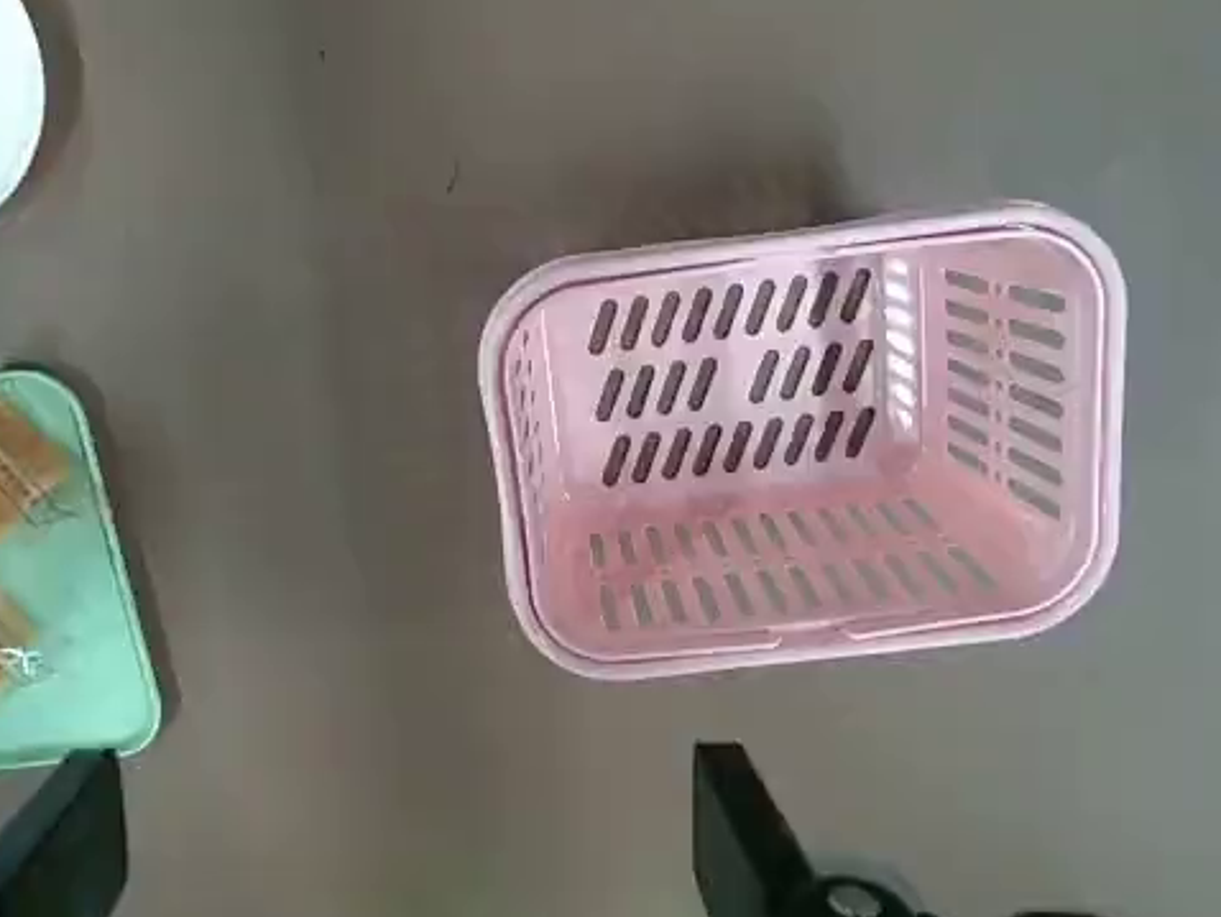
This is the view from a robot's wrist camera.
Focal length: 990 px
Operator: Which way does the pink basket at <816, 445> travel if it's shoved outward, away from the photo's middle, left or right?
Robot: Right.
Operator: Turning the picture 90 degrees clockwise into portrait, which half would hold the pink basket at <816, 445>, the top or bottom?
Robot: Bottom.
